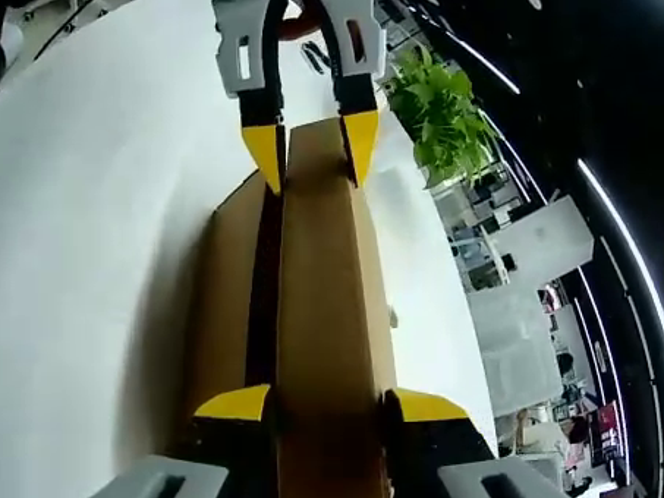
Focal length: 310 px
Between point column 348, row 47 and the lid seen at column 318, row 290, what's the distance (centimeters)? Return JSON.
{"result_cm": 13.3}
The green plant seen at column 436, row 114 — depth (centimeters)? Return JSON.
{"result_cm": 61.5}
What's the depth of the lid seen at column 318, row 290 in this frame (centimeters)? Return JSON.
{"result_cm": 13.1}
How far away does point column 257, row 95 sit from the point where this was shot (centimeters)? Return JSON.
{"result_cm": 15.9}
